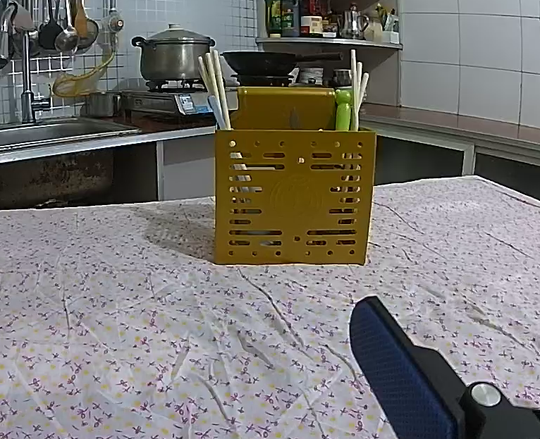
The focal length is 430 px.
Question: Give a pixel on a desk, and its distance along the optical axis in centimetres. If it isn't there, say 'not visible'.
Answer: (98, 332), 29.2 cm

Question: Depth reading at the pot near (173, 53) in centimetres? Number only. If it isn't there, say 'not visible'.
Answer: 130.8

